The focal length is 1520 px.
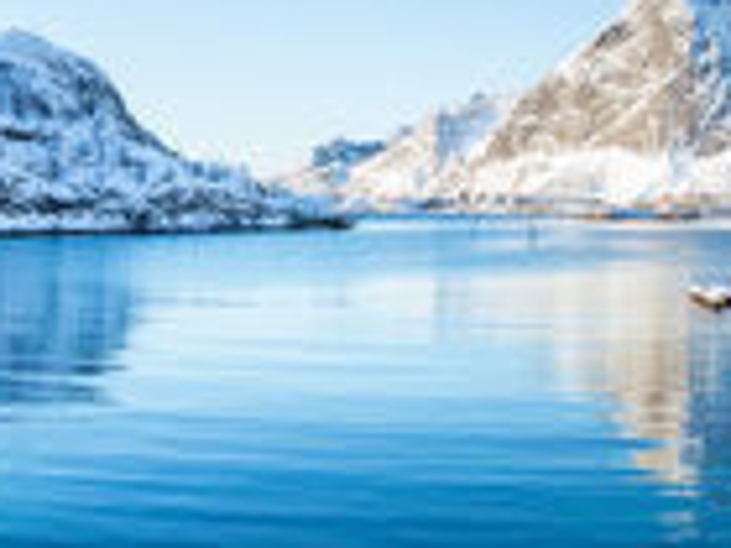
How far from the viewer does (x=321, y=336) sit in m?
60.7

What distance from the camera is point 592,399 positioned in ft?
133

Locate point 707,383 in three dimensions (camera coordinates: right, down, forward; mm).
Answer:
(9959, 3170, 44413)

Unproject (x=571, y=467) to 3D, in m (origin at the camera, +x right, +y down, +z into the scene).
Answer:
(3.99, 3.72, 29.55)

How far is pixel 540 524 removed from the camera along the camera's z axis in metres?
24.0

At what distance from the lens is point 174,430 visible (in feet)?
113

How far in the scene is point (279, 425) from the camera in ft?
116

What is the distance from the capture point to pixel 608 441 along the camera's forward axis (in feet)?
108

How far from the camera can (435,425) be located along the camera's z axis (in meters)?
35.3

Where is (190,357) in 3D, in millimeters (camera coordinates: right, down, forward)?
(-5946, 2812, 51778)

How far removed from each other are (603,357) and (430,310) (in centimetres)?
2403

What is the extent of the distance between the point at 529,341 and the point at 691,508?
3243 centimetres

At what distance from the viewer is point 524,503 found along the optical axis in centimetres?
2575
